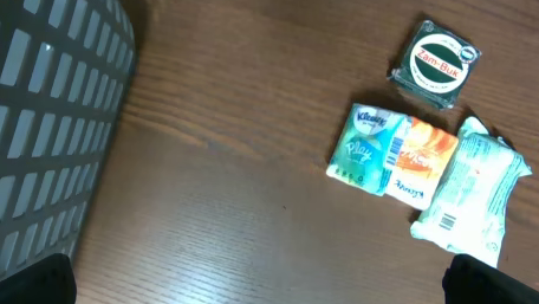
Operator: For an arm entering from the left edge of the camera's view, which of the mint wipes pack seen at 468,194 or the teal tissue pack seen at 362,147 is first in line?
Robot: the teal tissue pack
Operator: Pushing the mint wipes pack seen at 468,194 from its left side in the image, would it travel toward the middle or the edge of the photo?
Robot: the edge
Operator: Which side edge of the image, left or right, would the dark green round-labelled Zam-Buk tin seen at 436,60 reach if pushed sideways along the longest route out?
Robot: left
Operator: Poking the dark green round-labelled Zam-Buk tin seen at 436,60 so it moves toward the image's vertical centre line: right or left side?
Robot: right
